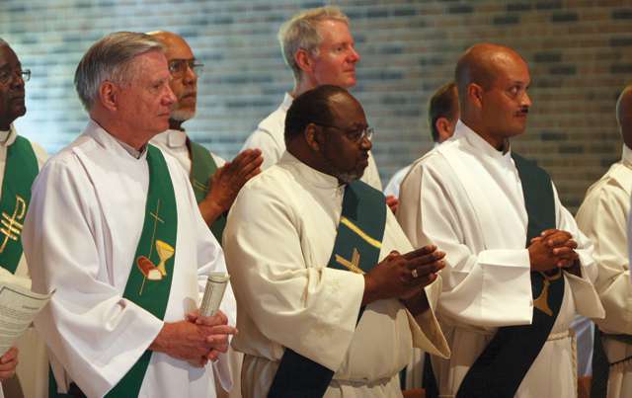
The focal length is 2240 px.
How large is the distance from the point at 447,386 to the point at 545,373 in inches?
16.6

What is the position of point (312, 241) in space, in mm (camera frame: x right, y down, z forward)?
(-13, 157, 8281)

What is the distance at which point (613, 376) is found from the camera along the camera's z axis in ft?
35.2

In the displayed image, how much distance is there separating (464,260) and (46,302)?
123 inches

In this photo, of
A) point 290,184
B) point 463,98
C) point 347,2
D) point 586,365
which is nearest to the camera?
point 290,184

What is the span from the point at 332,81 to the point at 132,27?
226 inches

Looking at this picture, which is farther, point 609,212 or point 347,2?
point 347,2

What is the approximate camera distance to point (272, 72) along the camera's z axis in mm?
16422

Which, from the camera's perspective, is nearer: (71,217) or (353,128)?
(71,217)

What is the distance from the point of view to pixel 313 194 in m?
8.55

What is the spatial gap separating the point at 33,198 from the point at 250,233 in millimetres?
1220

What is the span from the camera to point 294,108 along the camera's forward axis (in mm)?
8773

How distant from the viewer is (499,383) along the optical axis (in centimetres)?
937

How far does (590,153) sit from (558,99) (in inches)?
17.0

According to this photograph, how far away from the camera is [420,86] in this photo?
15.8 meters

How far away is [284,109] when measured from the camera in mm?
11039

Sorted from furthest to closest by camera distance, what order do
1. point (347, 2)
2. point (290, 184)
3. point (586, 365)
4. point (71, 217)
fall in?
point (347, 2)
point (586, 365)
point (290, 184)
point (71, 217)

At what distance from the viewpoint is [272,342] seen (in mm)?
8234

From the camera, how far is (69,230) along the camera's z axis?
275 inches

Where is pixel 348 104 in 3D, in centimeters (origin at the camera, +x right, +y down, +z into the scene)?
(12, -36, 859)

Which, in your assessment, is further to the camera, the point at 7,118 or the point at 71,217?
the point at 7,118

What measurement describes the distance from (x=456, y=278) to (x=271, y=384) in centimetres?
126

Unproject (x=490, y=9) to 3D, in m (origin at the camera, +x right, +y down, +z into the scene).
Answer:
(1.21, -1.31, 15.51)
